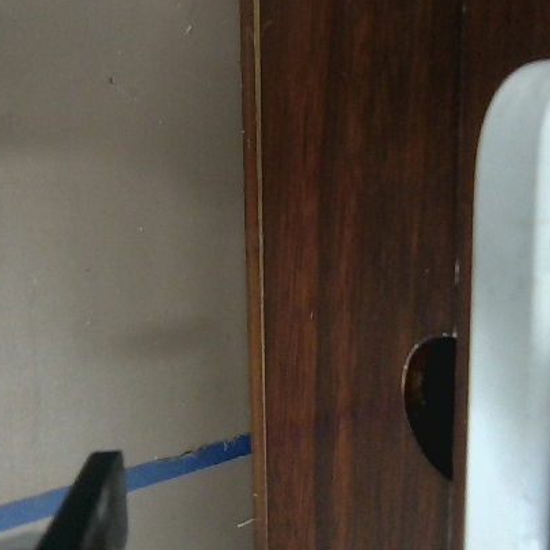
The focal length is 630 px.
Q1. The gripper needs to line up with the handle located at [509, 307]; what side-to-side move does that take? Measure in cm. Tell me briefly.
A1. Around 2.6 cm right.

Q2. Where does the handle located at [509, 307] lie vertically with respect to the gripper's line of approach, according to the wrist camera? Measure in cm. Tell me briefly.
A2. Go 5.2 cm up.

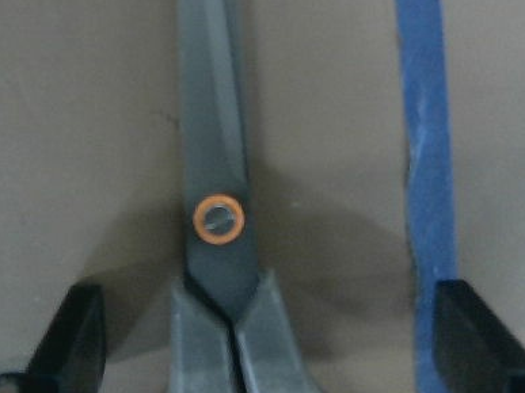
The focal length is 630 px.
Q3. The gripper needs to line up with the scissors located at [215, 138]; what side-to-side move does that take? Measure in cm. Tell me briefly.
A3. Around 1.3 cm left.

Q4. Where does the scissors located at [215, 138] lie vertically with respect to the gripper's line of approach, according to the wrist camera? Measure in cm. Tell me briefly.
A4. Go 5.8 cm up.

